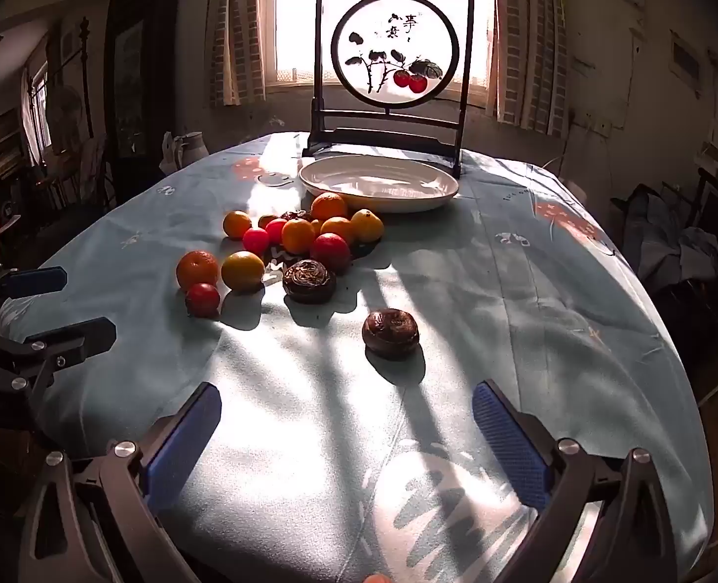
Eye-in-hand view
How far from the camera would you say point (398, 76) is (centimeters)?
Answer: 55.3 centimeters
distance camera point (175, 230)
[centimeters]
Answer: 37.5 centimeters
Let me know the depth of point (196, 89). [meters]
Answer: 1.218 meters
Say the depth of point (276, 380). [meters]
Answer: 0.199 meters
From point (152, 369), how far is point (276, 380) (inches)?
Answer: 4.1 inches
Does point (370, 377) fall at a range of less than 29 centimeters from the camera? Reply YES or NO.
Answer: YES
